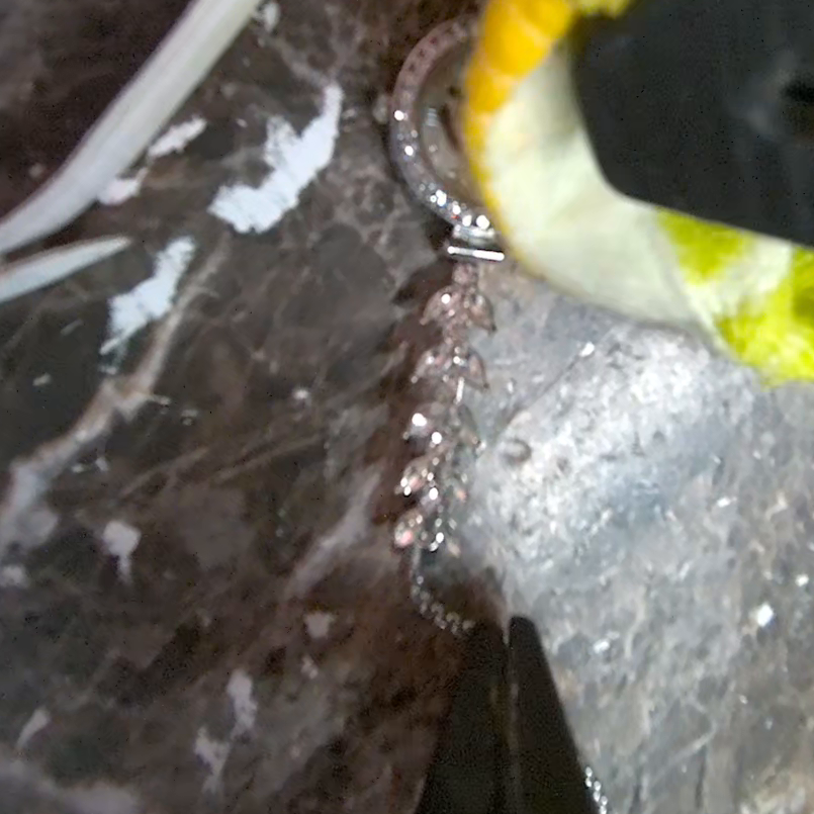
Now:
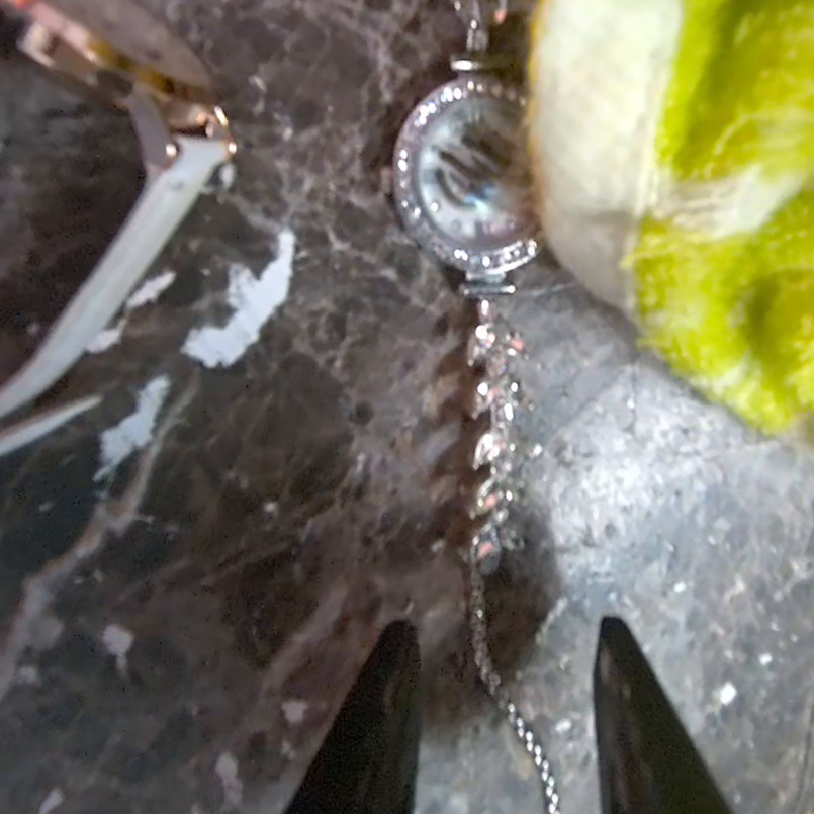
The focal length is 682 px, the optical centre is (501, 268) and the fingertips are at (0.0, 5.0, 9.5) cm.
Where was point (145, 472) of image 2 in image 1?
[161, 347]
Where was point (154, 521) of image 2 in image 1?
[169, 403]
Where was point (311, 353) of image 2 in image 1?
[355, 225]
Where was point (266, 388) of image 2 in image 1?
[304, 260]
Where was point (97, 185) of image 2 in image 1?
[119, 10]
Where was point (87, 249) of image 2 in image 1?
[107, 78]
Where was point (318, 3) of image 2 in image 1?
out of view
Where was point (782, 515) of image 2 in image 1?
out of view
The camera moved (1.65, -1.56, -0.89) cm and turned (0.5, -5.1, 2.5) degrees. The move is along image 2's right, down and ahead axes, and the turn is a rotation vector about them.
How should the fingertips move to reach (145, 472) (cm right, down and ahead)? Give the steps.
Same point in image 1: (161, 347)
Lens distortion: small
Without the rotation = (161, 347) rotated by (-0.5, 5.1, -2.5) degrees = (237, 363)
Shift in y = 363 − 472 = -109 px
Pixels from centre = 363 − 268 = 95 px
Depth = (focal length × move down − pixels from centre × move ahead) ÷ shift = (682 × (-1.56) − 95 × (-0.89)) ÷ (-109) = (-1063.92 − (-84.55)) ÷ (-109) = -979.37 ÷ (-109) = 9.0 cm
Right of the camera ≈ -4.7 cm
Down from the camera ≈ 2.5 cm
From the fingertips = (right, down, depth) − fingertips = (-4.7, 2.5, 9.0) − (0.0, 5.0, 9.5) = (-4.7, -2.5, -0.5) cm
Between the fingers? no
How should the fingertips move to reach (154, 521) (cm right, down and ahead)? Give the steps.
Same point in image 1: (169, 403)
Lens distortion: small, but non-square pixels can throw off triangulation
Depth ≈ 9.7 cm
Right of the camera ≈ -5.0 cm
Down from the camera ≈ 3.4 cm
From the fingertips = (right, down, depth) − fingertips = (-5.0, 3.4, 9.7) − (0.0, 5.0, 9.5) = (-5.0, -1.6, 0.2) cm
Between the fingers? maybe
